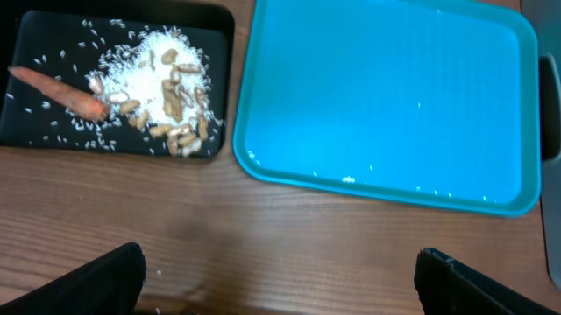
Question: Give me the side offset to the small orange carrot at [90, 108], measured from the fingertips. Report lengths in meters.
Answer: The lateral move that lines the hand up with the small orange carrot at [90, 108] is 0.206 m left.

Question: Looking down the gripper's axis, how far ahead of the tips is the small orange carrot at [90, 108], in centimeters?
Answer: Counting only the direction the gripper points, the small orange carrot at [90, 108] is ahead of the jaw tips by 22.7 cm.

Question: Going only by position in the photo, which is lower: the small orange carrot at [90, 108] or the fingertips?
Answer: The fingertips are lower in the photo.

